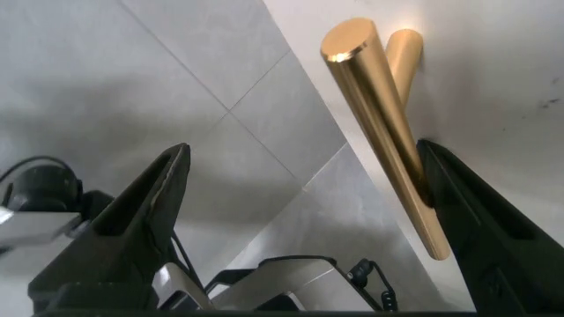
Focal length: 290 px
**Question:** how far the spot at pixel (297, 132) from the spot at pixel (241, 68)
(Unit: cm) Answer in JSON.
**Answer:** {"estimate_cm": 23.2}

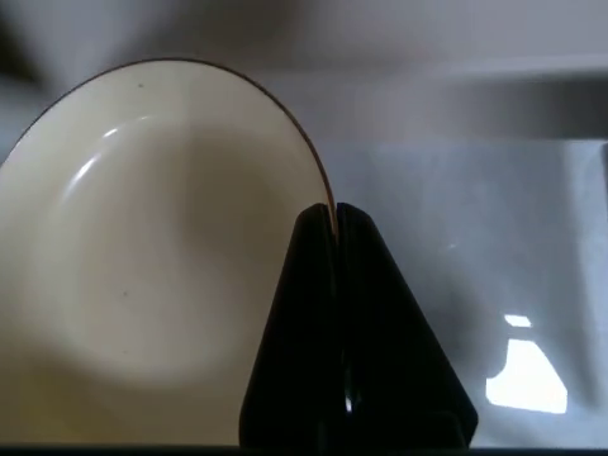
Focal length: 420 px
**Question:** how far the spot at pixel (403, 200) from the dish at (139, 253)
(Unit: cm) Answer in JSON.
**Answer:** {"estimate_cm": 45.7}

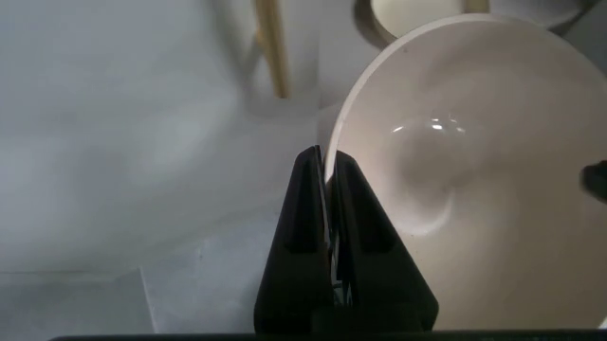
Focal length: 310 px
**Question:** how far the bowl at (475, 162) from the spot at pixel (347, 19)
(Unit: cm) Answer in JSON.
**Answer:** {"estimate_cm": 30.2}

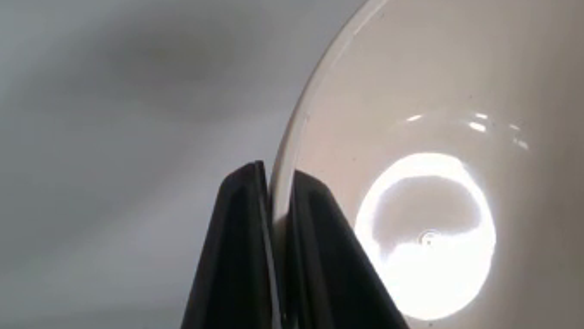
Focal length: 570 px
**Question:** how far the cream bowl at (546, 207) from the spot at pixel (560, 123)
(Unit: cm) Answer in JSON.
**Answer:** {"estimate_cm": 2.6}

